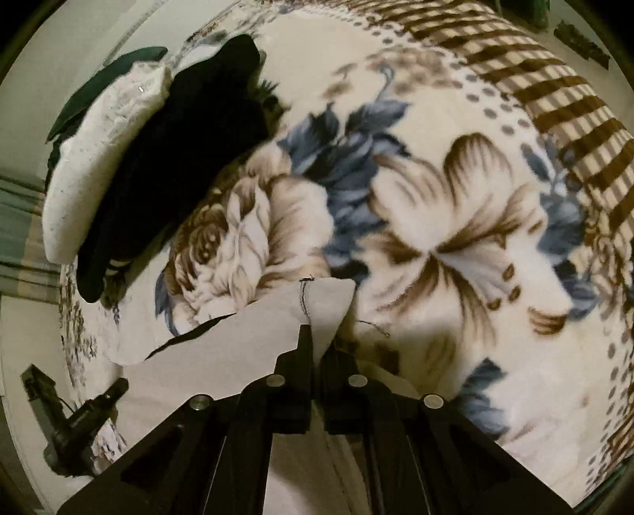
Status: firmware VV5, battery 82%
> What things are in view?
A floral blanket, folded white, black and dark green cloth items, a light beige cloth, a black gripper and a black device at the lower left.
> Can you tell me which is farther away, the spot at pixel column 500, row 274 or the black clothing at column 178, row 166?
the black clothing at column 178, row 166
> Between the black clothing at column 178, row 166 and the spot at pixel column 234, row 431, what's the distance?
roughly 228 mm
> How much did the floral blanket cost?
Can't tell from the photo.
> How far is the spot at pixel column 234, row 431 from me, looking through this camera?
roughly 55 mm
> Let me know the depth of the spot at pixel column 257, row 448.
roughly 50 mm
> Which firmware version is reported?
The reported firmware version is VV5.
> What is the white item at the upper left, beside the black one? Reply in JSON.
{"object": "folded white cloth or garment"}
